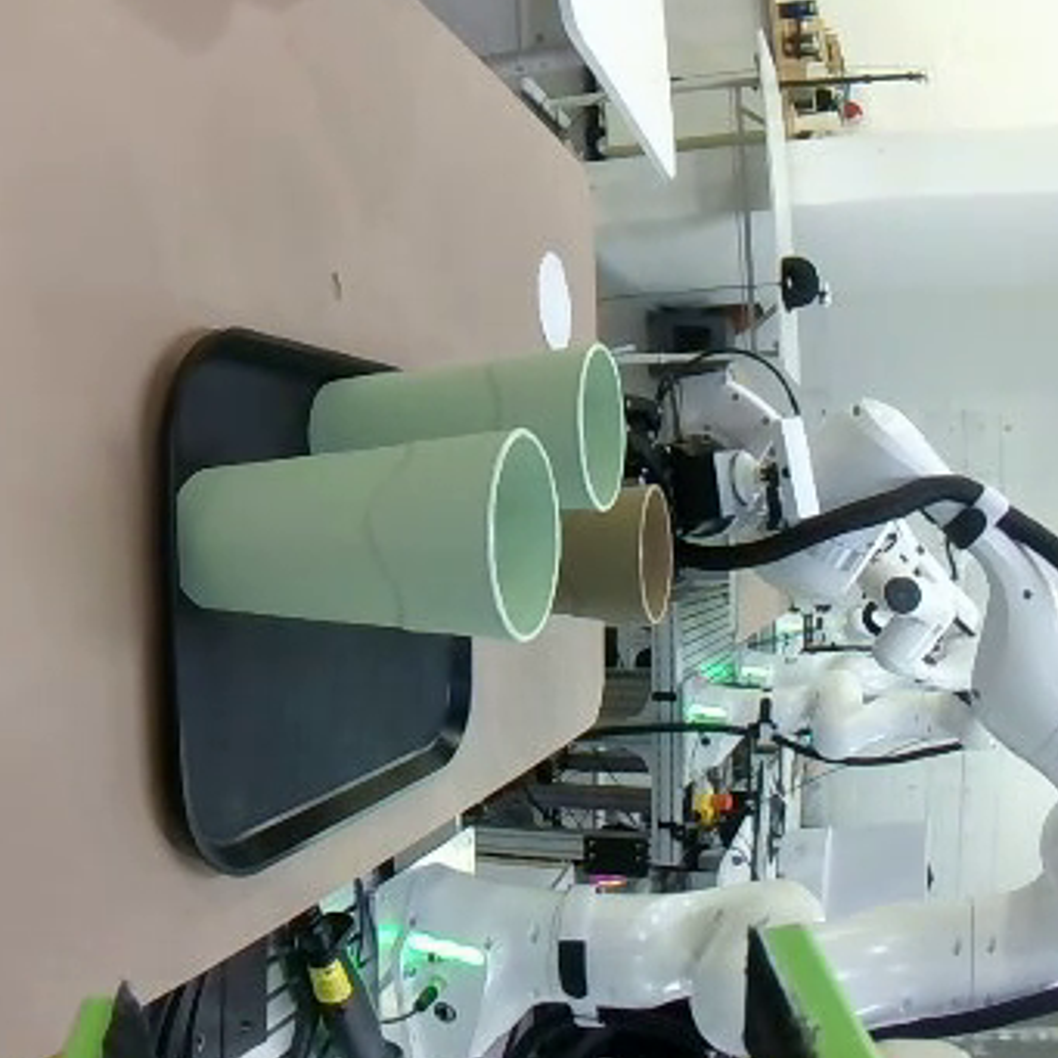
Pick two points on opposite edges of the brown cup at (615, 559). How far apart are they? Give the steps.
Actual size ~ 7.7 cm
Endpoints: (609, 622), (622, 495)
Size in pixels = sqrt((622 - 609)**2 + (622 - 495)**2) = 128 px
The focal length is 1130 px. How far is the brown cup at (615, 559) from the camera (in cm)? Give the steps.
Distance from the camera = focal length * actual size / size in pixels = 1130 * 7.7 / 128 = 68.0 cm
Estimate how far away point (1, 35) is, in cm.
37.0
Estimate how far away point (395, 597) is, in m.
0.45
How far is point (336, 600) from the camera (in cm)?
46.2
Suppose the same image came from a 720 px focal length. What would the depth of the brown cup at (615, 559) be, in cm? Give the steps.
Distance from the camera = focal length * actual size / size in pixels = 720 * 7.7 / 128 = 43.3 cm
